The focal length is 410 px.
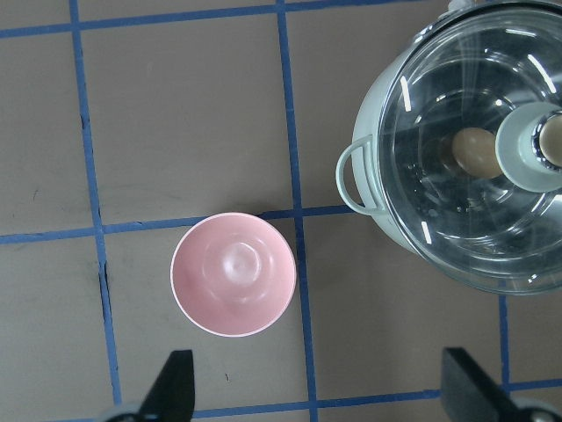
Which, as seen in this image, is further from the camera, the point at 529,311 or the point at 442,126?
the point at 529,311

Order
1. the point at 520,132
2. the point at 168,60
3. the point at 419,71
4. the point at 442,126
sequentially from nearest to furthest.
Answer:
the point at 520,132 → the point at 419,71 → the point at 442,126 → the point at 168,60

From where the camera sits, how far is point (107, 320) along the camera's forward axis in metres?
0.492

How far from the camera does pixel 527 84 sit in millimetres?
405

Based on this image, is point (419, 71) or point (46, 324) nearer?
point (419, 71)

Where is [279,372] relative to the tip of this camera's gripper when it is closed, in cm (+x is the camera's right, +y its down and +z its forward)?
(-1.8, 13.9, 33.5)

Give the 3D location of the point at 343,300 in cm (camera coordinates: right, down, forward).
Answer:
(7.1, 10.8, 48.9)

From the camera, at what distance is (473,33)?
1.190ft

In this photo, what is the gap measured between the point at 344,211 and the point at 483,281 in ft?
0.559

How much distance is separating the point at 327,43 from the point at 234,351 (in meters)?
0.381

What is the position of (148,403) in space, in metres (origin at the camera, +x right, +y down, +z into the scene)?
(-0.037, 0.053, 0.111)

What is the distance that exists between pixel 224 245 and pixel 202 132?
0.444 feet

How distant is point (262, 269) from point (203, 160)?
0.146 meters

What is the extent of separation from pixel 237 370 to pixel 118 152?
0.298m

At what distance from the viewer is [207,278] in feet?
1.561

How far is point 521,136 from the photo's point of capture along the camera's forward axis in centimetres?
30.4

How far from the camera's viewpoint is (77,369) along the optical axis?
49.6 centimetres

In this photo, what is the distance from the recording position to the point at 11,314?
1.611 ft

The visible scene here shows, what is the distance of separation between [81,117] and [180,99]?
0.389ft

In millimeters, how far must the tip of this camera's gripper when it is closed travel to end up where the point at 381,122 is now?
239

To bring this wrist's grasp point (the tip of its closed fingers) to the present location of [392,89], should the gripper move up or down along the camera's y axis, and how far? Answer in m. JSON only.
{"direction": "up", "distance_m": 0.161}

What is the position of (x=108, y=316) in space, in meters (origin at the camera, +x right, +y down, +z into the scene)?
(-0.214, 0.128, 0.491)

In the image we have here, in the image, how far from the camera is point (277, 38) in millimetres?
469

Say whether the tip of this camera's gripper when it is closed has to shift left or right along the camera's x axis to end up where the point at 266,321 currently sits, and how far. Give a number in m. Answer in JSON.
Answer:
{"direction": "left", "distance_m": 0.031}

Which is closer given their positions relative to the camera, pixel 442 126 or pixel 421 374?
pixel 442 126

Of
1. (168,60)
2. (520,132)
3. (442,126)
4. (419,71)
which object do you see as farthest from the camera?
(168,60)

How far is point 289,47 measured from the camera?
47.0 cm
